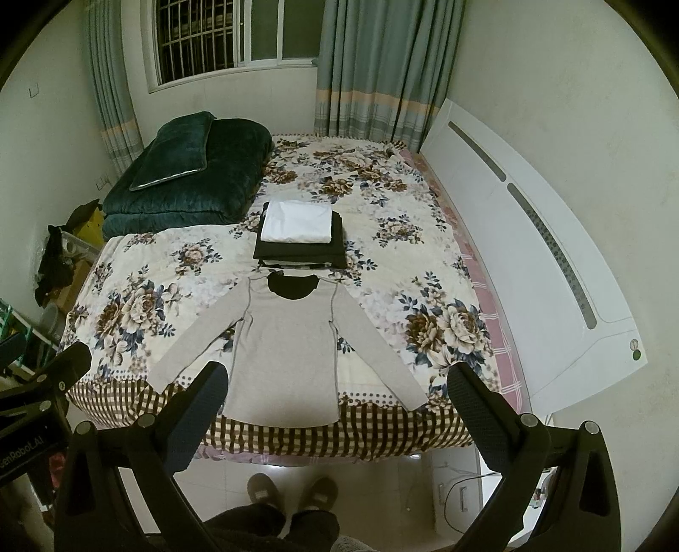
Between point 269,446 and point 506,344, which is at greater depth? Point 506,344
Between point 400,212 and point 508,383, which is at greater depth? Point 400,212
Please tell me the depth of point 493,350 as seen from the camera. [centimeters] 75.6 centimeters
From where this photo was taken, how far away is point 521,266, in centimeters? 79.7 centimeters
Distance of point 380,277 from the lens, in centimeters? 89.0 centimeters
